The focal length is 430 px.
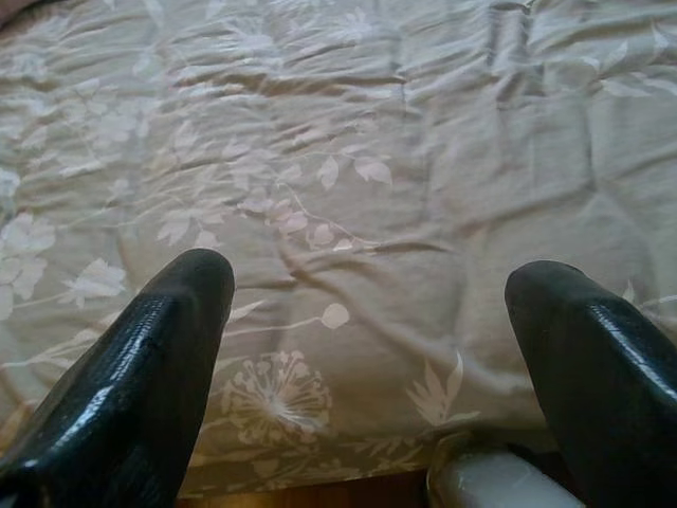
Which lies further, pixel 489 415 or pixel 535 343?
pixel 489 415

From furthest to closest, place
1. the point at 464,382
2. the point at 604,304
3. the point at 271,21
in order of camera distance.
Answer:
the point at 271,21 > the point at 464,382 > the point at 604,304

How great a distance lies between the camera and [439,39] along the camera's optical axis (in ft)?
1.479

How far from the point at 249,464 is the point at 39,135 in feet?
1.375

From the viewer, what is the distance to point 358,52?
1.512 ft

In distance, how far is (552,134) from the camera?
37.1 centimetres

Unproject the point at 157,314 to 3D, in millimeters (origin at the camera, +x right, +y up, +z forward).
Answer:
(-29, -10, 68)

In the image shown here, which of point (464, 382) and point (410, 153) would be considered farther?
point (410, 153)

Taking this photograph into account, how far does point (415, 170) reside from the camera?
1.236 ft

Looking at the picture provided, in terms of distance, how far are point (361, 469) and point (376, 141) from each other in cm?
30.8

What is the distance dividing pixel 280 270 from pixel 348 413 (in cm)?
12.5

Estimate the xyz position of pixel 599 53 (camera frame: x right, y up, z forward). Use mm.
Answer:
(255, 196, 405)

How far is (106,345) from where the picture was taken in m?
0.063

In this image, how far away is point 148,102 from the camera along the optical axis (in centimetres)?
47.2

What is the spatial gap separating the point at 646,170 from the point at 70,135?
566 millimetres

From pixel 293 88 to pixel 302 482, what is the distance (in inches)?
15.85

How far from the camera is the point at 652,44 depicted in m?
0.398

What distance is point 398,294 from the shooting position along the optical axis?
328 mm

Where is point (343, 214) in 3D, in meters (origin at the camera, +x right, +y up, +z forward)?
(0.005, 0.034, 0.367)

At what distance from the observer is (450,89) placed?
0.415 metres

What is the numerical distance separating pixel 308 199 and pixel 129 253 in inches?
6.66

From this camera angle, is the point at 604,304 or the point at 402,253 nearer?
the point at 604,304

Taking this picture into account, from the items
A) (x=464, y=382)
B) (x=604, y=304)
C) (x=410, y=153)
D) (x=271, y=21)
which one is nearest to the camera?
(x=604, y=304)
